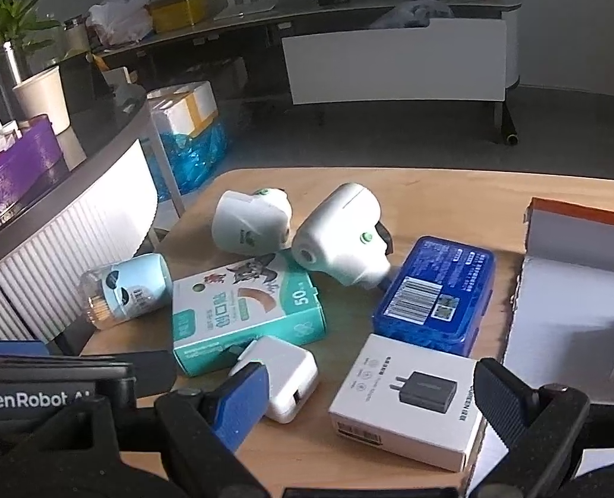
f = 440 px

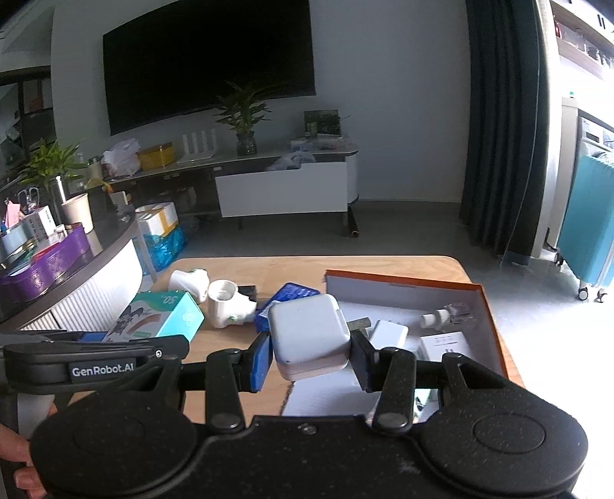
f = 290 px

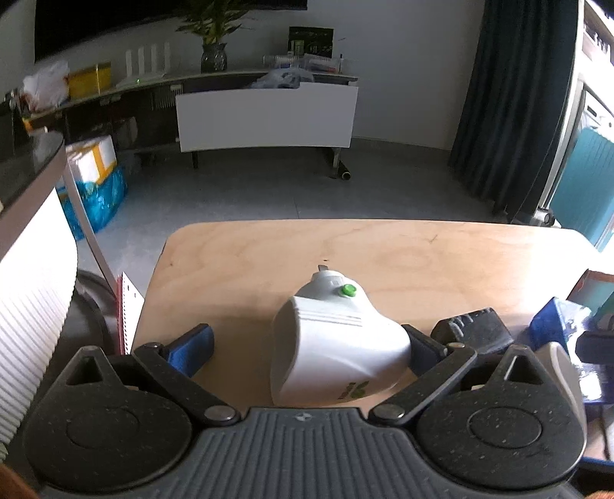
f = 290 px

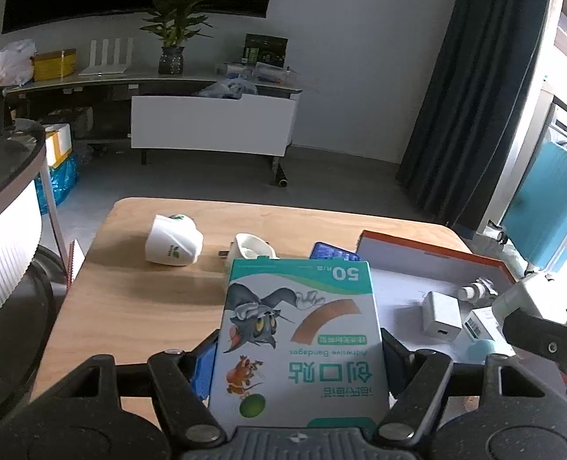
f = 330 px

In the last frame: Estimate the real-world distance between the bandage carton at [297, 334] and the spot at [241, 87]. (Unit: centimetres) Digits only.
114.6

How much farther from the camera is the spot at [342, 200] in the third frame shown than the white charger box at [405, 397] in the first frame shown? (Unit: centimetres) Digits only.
81.1

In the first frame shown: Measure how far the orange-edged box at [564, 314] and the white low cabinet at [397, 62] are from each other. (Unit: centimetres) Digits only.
95.6

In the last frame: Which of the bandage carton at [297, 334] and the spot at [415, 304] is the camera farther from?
spot at [415, 304]

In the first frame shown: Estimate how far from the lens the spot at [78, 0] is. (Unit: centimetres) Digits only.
154.6

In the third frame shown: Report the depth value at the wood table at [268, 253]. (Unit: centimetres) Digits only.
21.4

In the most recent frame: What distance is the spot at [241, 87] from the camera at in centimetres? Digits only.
110.6

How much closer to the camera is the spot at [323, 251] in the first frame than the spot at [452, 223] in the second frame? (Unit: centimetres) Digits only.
119.5

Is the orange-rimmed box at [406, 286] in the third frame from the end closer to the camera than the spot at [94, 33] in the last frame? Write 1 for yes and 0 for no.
1

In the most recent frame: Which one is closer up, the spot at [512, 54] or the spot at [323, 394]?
spot at [323, 394]

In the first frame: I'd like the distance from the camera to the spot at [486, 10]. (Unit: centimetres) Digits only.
96.5

